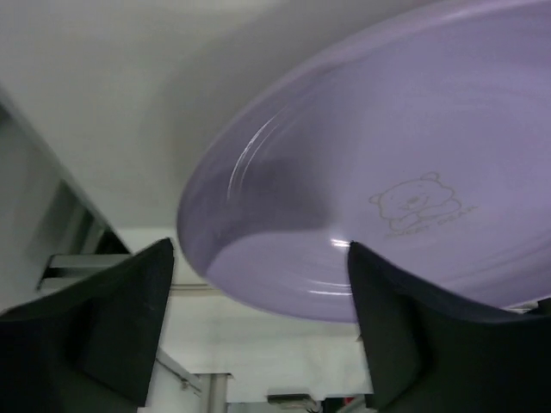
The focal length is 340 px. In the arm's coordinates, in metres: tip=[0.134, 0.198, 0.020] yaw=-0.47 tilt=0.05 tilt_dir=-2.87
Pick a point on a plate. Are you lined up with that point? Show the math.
Plate: at (402, 144)
Going straight down, the gripper lands at: (264, 237)
Gap right in the picture ≈ 0.051 m
Gap up in the picture ≈ 0.048 m
Picture right, in the arm's axes = (cos(yaw), sin(yaw)) = (cos(-0.47), sin(-0.47)) = (0.892, -0.453)
Picture up, in the arm's axes = (-sin(yaw), cos(yaw)) = (0.453, 0.892)
Move = gap right · picture right + gap up · picture up = 0.051 · (0.892, -0.453) + 0.048 · (0.453, 0.892) = (0.067, 0.020) m
Goal = tip + move = (0.134, 0.198) + (0.067, 0.020) = (0.201, 0.218) m
Length of the move = √(0.067² + 0.020²) = 0.070 m
Lined up (within 0.02 m)? 0.070 ≥ 0.02, so no
